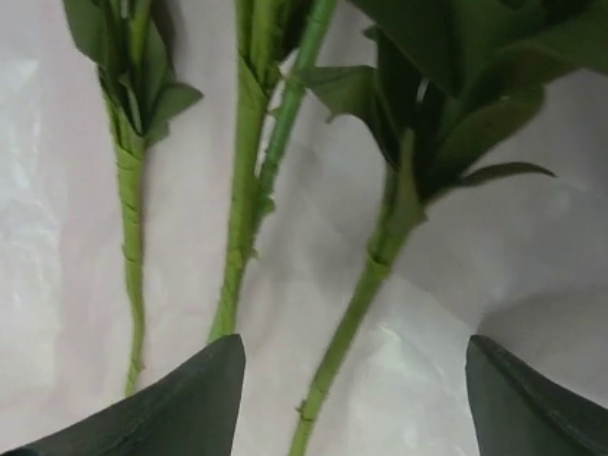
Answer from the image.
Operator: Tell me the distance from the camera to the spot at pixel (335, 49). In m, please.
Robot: 0.144 m.
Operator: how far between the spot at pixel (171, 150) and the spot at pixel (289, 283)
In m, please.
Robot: 0.061 m.
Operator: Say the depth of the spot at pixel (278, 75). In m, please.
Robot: 0.129 m.
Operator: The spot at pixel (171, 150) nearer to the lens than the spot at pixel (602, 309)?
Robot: No.
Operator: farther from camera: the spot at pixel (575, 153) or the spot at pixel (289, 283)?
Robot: The spot at pixel (289, 283).
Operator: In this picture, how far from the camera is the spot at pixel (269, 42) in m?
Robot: 0.121 m.
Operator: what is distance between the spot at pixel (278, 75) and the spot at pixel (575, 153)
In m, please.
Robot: 0.067 m.
